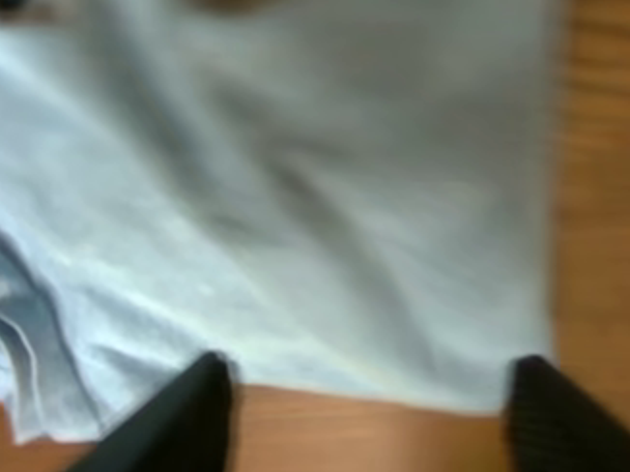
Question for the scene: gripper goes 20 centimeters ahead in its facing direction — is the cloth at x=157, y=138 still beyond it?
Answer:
nope
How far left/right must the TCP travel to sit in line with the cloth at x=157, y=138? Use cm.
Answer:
left by 6.5
